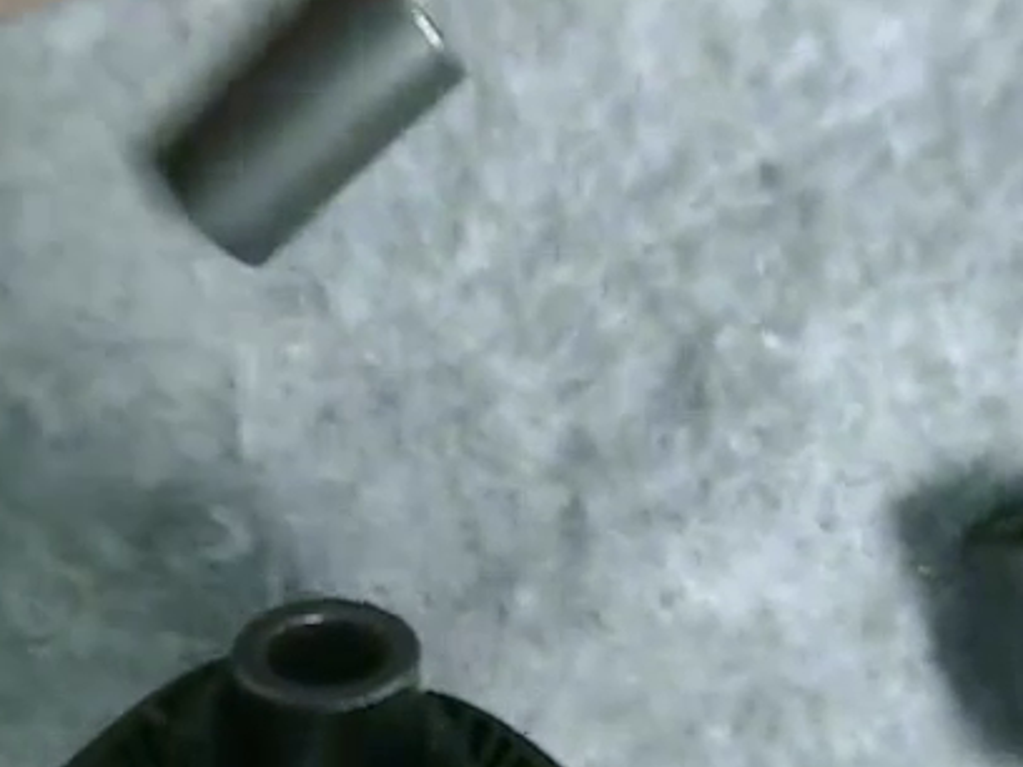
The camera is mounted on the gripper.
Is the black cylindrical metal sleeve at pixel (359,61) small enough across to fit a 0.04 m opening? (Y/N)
Y
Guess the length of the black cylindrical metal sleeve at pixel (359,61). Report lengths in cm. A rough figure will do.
From one end to the other, the black cylindrical metal sleeve at pixel (359,61) is roughly 3 cm.
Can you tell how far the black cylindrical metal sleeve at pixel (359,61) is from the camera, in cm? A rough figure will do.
From the lens, the black cylindrical metal sleeve at pixel (359,61) is about 13 cm away.
